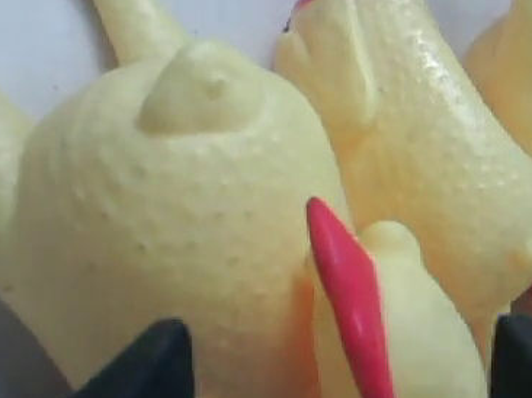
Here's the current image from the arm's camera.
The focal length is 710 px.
> If a bug swapped left and right in a detector, which object would it wrongly call the left one, the chicken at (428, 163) or the red comb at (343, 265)?
The chicken
> If the camera were centred on the red comb and should pan to centre the chicken, which pan direction would be an error, right or left?
Left
